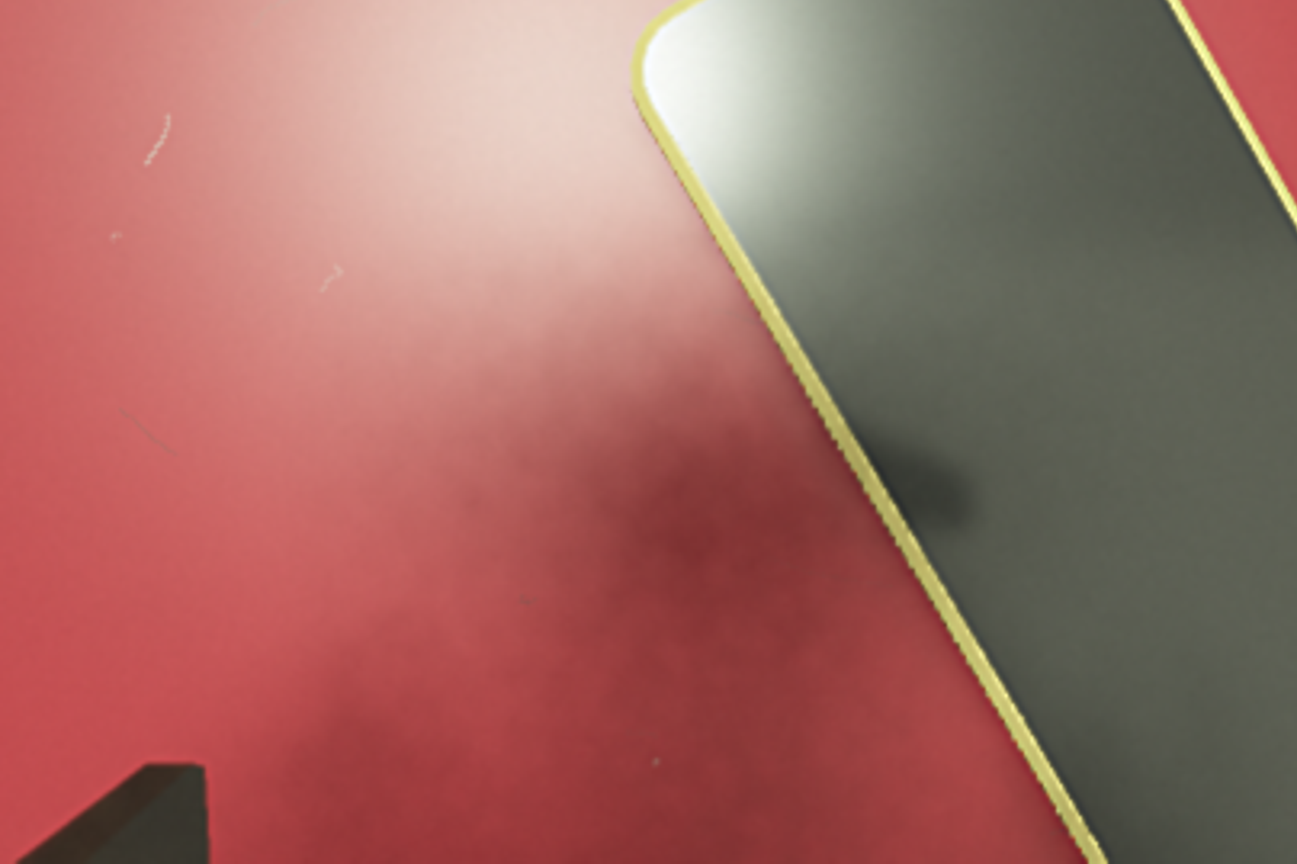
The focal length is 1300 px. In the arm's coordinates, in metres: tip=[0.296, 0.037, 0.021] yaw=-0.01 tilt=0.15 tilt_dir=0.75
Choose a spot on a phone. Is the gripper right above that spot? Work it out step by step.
Phone: at (1089, 358)
Going straight down, the gripper lands at: (729, 592)
Gap right in the picture ≈ 0.048 m
Gap up in the picture ≈ 0.032 m
Picture right, in the arm's axes = (cos(yaw), sin(yaw)) = (cos(-0.01), sin(-0.01)) = (1.000, -0.010)
Picture up, in the arm's axes = (-sin(yaw), cos(yaw)) = (0.010, 1.000)
Move = gap right · picture right + gap up · picture up = 0.048 · (1.000, -0.010) + 0.032 · (0.010, 1.000) = (0.048, 0.032) m
Target = tip + move = (0.296, 0.037) + (0.048, 0.032) = (0.344, 0.069) m
Length of the move = √(0.048² + 0.032²) = 0.058 m
Lined up (within 0.02 m)? 0.058 ≥ 0.02, so no
